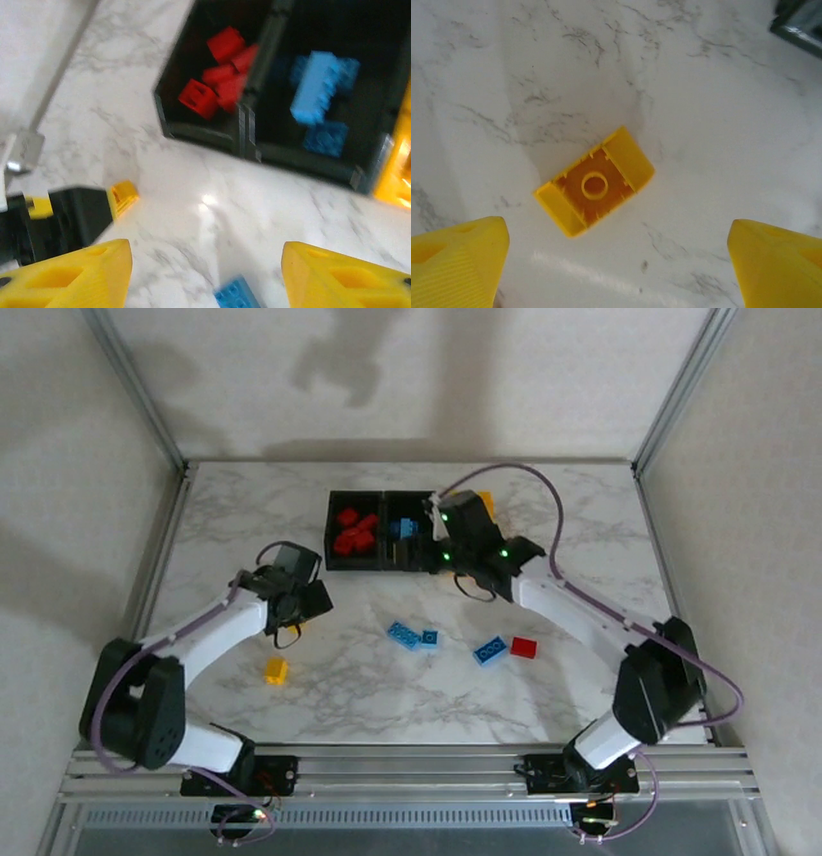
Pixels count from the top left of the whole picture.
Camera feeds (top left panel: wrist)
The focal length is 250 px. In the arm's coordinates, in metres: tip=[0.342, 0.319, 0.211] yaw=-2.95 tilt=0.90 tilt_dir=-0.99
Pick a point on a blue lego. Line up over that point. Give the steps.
Blue lego: pixel (236, 296)
Going straight down, the gripper lands at: (291, 255)
Offset right in the picture ≈ -0.052 m
Offset up in the picture ≈ -0.037 m
Picture right, in the arm's axes = (cos(yaw), sin(yaw)) = (cos(-2.95), sin(-2.95)) = (-0.982, -0.190)
Picture up, in the arm's axes = (-sin(yaw), cos(yaw)) = (0.190, -0.982)
Move = offset right * picture right + offset up * picture up = -0.052 * (-0.982, -0.190) + (-0.037) * (0.190, -0.982) = (0.044, 0.046) m
Target = tip + move = (0.342, 0.319) + (0.044, 0.046) = (0.386, 0.365) m
Length of the move = sqrt(0.044^2 + 0.046^2) = 0.064 m
Lined up before the move (within 0.02 m)? 0.064 >= 0.02, so no
